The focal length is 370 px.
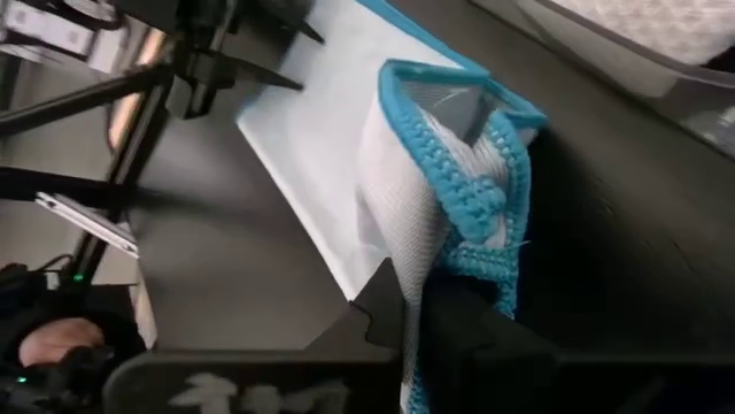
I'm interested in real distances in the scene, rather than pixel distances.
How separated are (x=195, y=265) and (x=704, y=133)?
1.450ft

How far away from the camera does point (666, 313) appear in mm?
158

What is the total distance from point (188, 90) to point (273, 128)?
8.0 cm

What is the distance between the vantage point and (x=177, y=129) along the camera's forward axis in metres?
0.504

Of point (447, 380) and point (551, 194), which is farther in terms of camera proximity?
point (551, 194)

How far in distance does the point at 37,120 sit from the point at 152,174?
0.139m

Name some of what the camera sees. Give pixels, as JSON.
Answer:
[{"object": "blue-stitched hem", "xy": [471, 173]}]

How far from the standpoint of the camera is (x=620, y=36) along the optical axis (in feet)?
0.506

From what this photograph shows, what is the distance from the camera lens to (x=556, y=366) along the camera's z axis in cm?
3.6

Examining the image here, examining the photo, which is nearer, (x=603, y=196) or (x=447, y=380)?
(x=447, y=380)

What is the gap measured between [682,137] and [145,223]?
0.589 metres

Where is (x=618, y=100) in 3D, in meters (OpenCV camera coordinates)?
(0.123, -0.053, 0.180)

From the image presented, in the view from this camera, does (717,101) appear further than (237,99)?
No

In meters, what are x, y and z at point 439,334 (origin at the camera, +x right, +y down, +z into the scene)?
(0.014, 0.025, 0.073)

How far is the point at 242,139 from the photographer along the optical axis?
1.294 ft

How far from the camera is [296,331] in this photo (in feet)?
1.006

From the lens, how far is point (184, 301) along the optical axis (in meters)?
0.428

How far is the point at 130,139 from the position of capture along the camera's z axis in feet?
1.841
